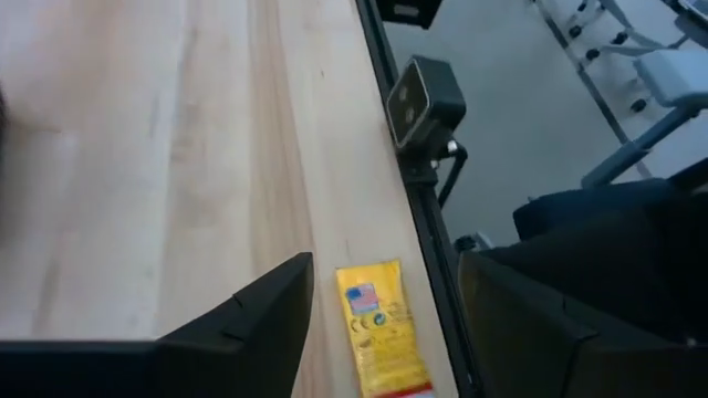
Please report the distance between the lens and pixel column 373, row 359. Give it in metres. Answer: 0.159 m
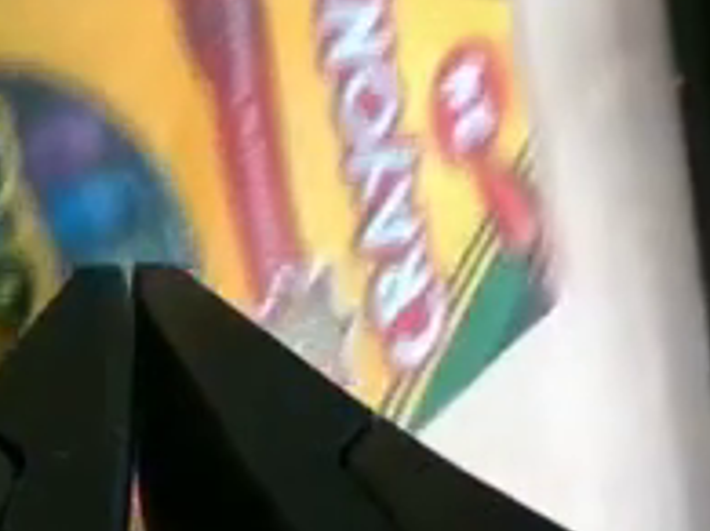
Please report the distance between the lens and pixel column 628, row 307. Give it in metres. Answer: 0.268 m
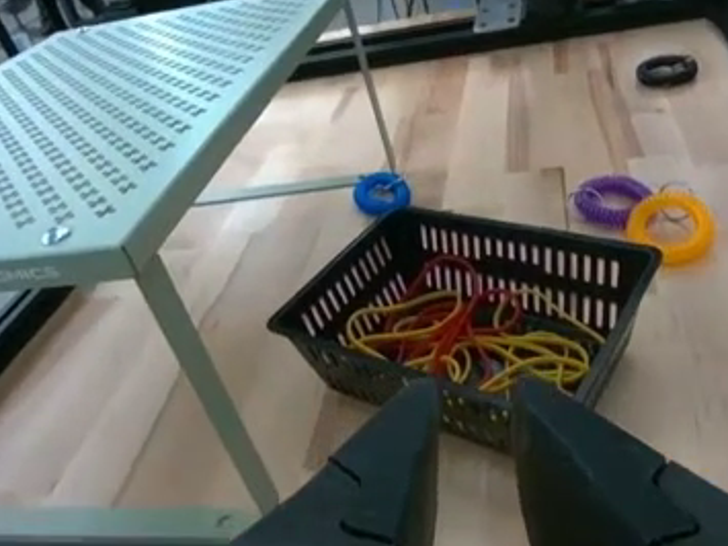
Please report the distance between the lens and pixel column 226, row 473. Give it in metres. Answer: 0.323 m
